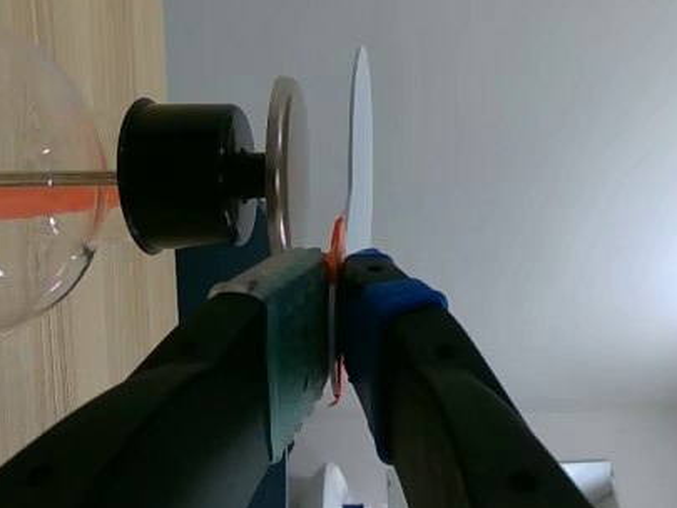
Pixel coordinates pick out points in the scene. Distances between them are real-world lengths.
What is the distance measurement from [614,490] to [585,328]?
2.917ft

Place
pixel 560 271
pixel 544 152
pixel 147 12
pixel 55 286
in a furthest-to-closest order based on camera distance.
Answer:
pixel 560 271 > pixel 544 152 > pixel 147 12 > pixel 55 286

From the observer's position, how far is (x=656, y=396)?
8.294 feet

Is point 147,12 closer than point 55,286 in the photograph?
No

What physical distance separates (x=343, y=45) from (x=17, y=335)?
0.892 m

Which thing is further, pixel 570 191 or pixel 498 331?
pixel 498 331

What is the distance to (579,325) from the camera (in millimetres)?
2011

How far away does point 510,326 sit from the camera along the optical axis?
2030mm

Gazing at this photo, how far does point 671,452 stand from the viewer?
2.534 metres

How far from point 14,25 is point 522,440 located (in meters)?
0.343

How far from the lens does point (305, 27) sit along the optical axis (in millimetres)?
1074

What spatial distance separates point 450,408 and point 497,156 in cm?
133.9

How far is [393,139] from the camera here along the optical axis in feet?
4.309

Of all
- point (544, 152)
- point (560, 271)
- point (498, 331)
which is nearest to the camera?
point (544, 152)

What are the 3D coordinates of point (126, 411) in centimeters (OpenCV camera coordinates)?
(-2.4, 1.8, 7.6)

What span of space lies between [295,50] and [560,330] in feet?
4.438

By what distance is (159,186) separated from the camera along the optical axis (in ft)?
0.500

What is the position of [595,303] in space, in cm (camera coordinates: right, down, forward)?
(76.9, 14.7, 189.1)

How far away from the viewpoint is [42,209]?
0.517ft

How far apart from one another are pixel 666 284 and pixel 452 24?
1.145 m

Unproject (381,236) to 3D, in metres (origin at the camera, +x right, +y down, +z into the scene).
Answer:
(0.110, -0.043, 1.616)

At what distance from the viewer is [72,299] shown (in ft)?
1.253

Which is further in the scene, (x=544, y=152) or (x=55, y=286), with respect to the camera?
(x=544, y=152)
